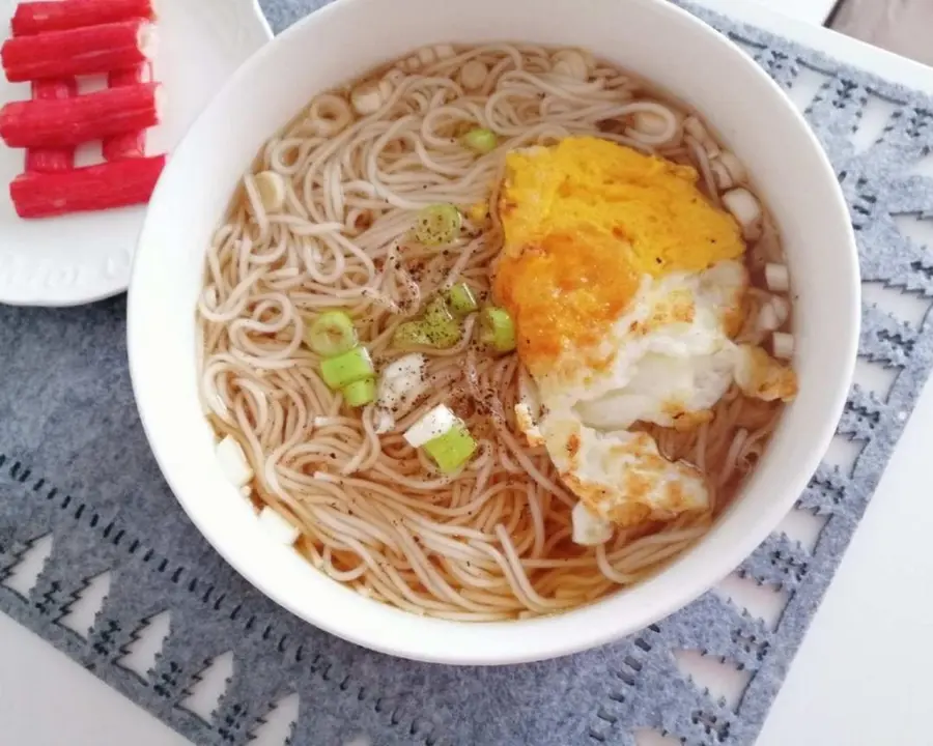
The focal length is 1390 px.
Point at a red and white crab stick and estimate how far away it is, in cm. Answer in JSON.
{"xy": [86, 189], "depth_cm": 44.0}
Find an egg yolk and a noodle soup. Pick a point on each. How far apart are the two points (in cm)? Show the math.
Egg yolk: at (597, 238), depth ≈ 39.8 cm
Noodle soup: at (496, 334), depth ≈ 40.2 cm
Offset across the image ≈ 4.0 cm
Depth offset = 40.2 - 39.8 = 0.4 cm
Total distance = √(offset across the image² + depth offset²) = √(4.0² + 0.4²) = 4.0 cm
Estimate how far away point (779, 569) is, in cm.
39.5
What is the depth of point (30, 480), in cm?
41.8
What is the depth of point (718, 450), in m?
0.398
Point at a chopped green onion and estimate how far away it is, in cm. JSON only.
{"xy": [430, 328], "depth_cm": 40.6}
